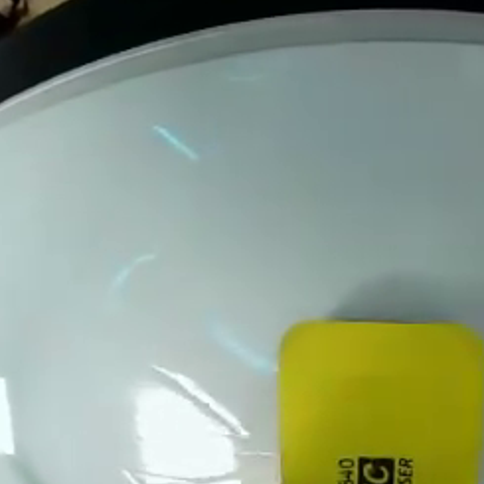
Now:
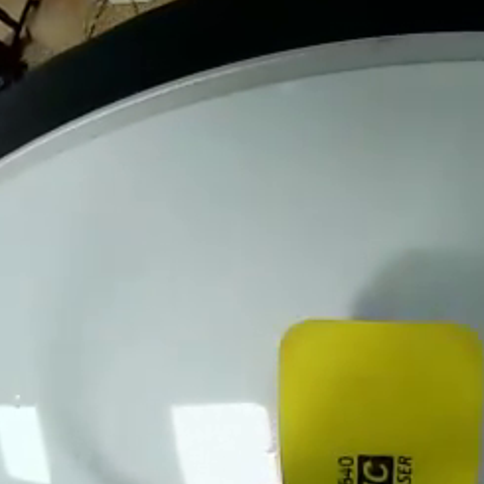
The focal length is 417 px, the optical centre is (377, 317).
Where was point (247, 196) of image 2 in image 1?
[43, 209]
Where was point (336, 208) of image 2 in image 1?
[99, 223]
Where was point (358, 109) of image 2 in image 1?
[137, 117]
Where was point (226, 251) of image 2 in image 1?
[24, 262]
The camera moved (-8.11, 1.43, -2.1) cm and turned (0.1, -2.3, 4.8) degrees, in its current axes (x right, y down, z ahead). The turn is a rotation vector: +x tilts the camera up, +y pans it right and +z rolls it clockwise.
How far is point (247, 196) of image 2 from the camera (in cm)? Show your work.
In image 1: (43, 209)
Lens distortion: too large to triangulate
Depth ≈ 14.8 cm
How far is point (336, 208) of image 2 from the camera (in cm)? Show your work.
In image 1: (99, 223)
Lens distortion: too large to triangulate
Depth ≈ 14.6 cm
